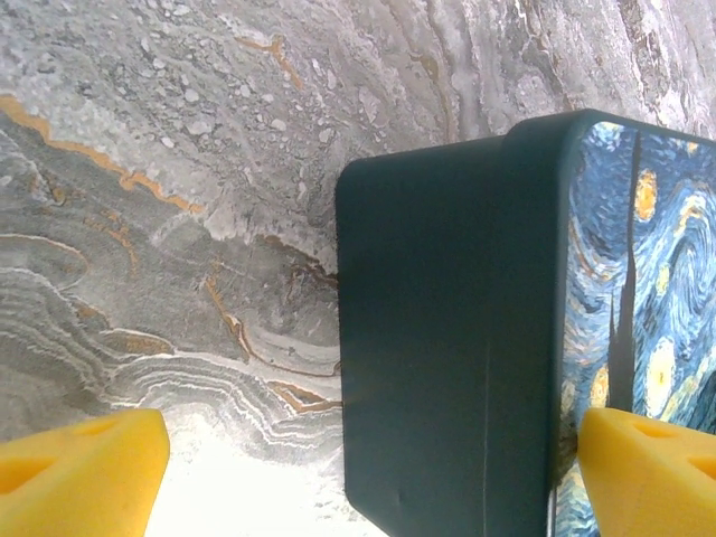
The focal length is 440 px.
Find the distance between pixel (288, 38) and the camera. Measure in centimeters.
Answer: 12.4cm
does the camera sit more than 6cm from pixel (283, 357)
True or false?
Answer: true
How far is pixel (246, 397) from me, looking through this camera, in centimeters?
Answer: 12.5cm
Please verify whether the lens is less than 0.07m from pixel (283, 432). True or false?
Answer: false
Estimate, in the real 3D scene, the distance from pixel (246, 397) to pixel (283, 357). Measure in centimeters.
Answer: 1.5cm
